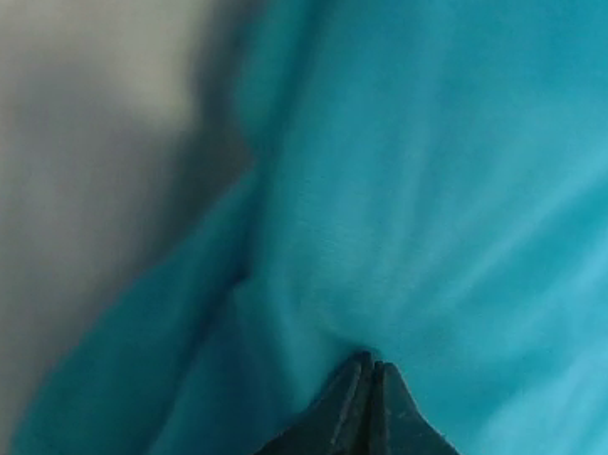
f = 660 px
I need to know whether the cloth at (519, 190) is less than 3 cm from the hand's fingertips. Yes or no? no
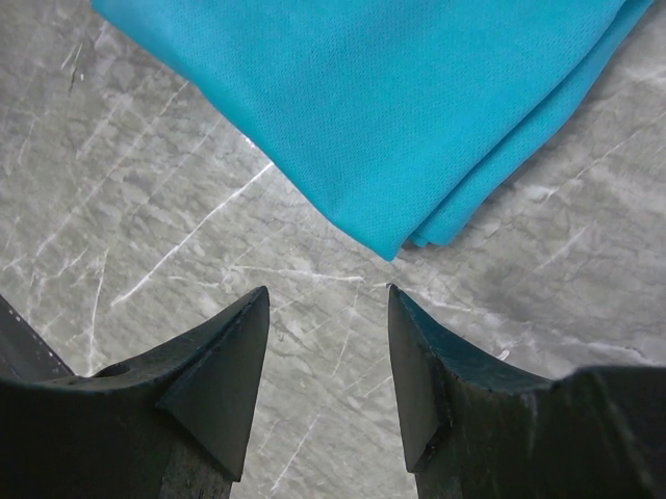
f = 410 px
I need to know whether the cloth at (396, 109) is less than 4 cm from the hand's fingertips. Yes or no? no
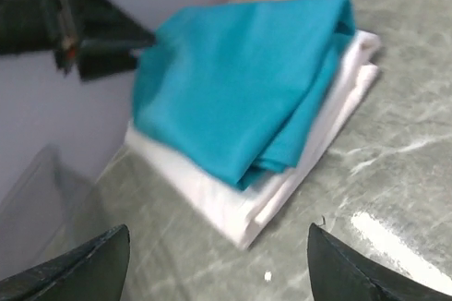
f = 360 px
I need to know whether the cloth at (233, 79) is less than 10 cm from the hand's fingertips. Yes or no? no
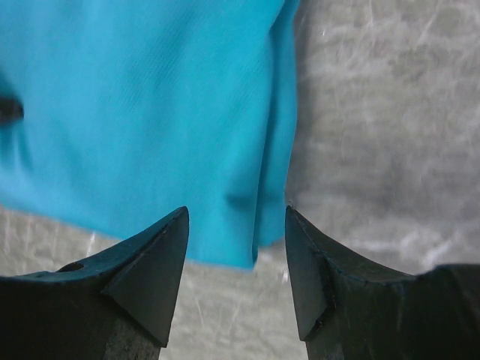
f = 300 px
I need to know whether the cloth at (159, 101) is less than 10 cm from the hand's fingertips. Yes or no? yes
